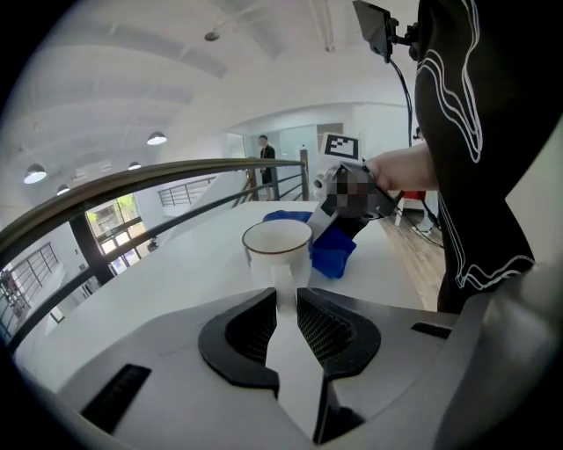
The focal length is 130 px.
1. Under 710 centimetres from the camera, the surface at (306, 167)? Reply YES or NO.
YES
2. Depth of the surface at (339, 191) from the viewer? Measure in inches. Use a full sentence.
Along the camera's viewing axis, the surface at (339, 191) is 7.2 inches out.
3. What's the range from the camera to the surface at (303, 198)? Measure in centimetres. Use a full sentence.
The surface at (303, 198) has a depth from the camera of 311.8 centimetres.
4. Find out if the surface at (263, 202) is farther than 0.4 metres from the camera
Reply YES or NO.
YES
